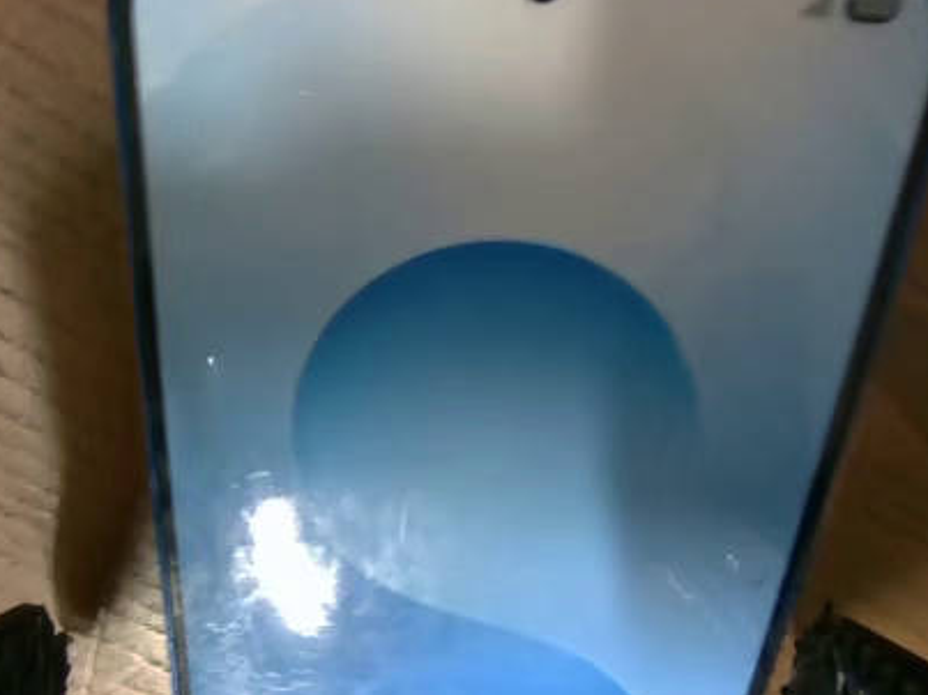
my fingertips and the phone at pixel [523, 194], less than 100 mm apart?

yes

